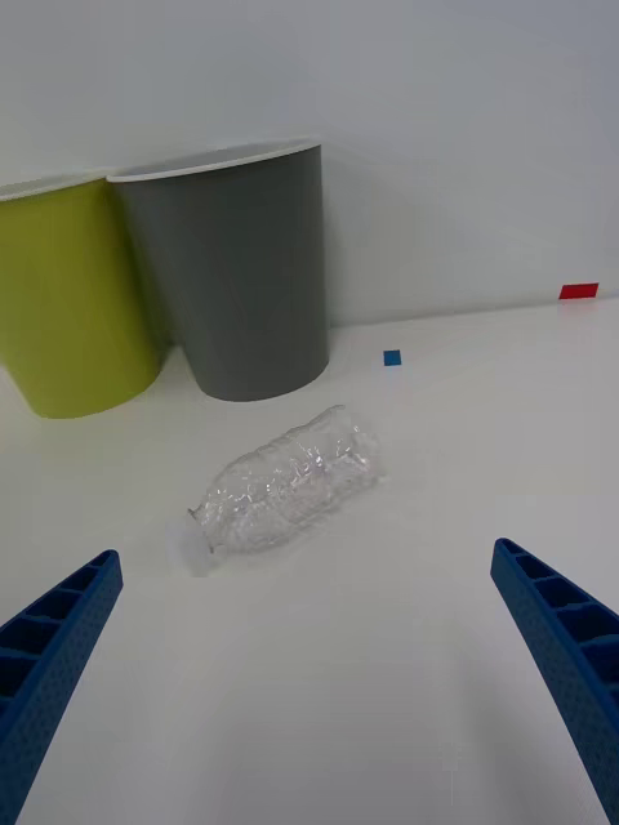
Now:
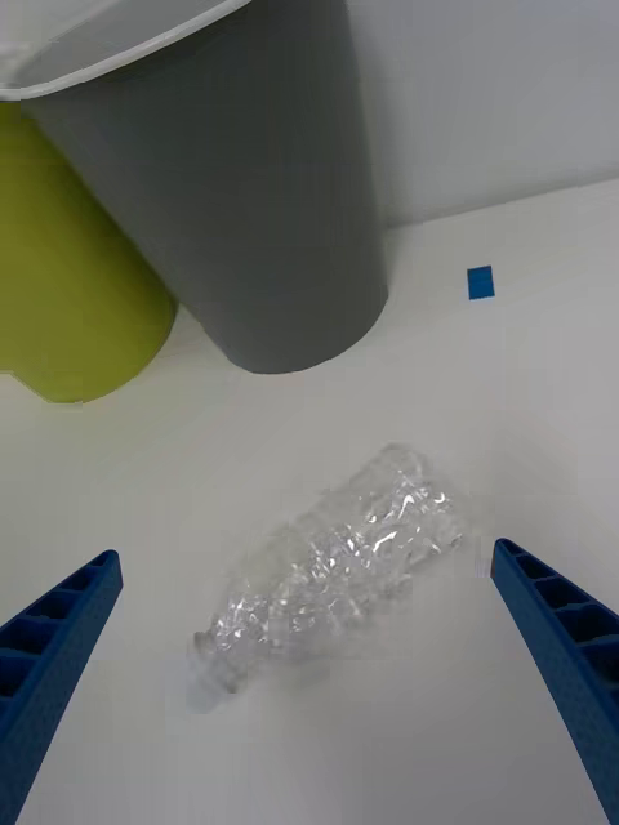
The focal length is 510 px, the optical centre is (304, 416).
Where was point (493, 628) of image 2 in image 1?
[395, 526]
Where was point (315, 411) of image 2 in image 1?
[272, 422]
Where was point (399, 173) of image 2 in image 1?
[339, 291]
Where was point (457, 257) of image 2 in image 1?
[377, 344]
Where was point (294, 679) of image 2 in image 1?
[252, 564]
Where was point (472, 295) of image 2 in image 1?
[386, 363]
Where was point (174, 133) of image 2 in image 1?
[216, 213]
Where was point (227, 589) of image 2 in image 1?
[213, 484]
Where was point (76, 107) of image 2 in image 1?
[162, 190]
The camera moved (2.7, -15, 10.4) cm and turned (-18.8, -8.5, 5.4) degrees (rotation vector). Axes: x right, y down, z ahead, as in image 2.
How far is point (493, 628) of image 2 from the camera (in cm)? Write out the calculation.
In image 1: (395, 526)
Lens distortion: small
With the camera's turn undone = (395, 526) rotated by (18.8, 8.5, -5.4) degrees = (477, 345)
Shift in y = 345 − 628 = -283 px
Pixels from centre = 345 − 416 = -71 px
Depth = (focal length × move down − pixels from centre × move ahead) ÷ shift = (510 × (-15) − (-71) × 10.4) ÷ (-283) = (-7650 − (-738.4)) ÷ (-283) = -6911.6 ÷ (-283) = 24.4 cm
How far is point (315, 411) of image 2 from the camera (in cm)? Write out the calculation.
In image 1: (272, 422)
Lens distortion: small
With the camera's turn undone = (272, 422) rotated by (18.8, 8.5, -5.4) degrees = (341, 248)
Shift in y = 248 − 411 = -163 px
Pixels from centre = 248 − 416 = -168 px
Depth = (focal length × move down − pixels from centre × move ahead) ÷ shift = (510 × (-15) − (-168) × 10.4) ÷ (-163) = (-7650 − (-1747.2)) ÷ (-163) = -5902.8 ÷ (-163) = 36.2 cm
